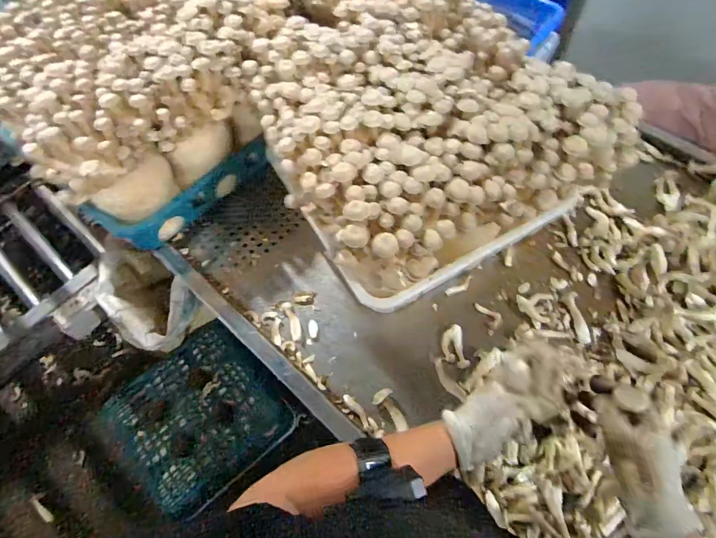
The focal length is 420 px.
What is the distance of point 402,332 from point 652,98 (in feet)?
2.953

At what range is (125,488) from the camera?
1.306 meters

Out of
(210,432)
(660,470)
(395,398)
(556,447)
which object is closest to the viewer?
(660,470)

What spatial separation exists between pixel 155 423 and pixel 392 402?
3.194 feet

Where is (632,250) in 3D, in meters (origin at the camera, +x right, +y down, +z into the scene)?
(0.513, -0.035, 0.790)

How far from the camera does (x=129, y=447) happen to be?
4.359ft

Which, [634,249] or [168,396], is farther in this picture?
[168,396]

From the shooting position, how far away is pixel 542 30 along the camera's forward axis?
1438 mm

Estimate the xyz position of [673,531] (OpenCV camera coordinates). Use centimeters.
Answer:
(29.1, 24.1, 38.9)

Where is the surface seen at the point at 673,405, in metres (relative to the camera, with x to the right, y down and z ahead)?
(0.466, 0.202, 0.623)

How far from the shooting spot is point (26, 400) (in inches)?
63.38

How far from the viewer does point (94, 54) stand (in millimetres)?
697

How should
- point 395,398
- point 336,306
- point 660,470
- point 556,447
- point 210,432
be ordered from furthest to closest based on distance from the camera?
point 210,432
point 336,306
point 395,398
point 556,447
point 660,470

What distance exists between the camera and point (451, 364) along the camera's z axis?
2.348 ft

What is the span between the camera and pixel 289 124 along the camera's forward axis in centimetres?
62.5

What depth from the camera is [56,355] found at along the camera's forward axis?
1637 mm

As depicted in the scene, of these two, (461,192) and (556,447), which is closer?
(461,192)

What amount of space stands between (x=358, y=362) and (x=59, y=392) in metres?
1.528

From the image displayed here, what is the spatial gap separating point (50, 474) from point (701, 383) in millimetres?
2037

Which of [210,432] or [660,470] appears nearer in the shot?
[660,470]

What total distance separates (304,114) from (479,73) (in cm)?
29.3

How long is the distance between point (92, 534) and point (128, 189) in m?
1.200

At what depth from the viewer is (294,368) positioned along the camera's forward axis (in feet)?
2.349
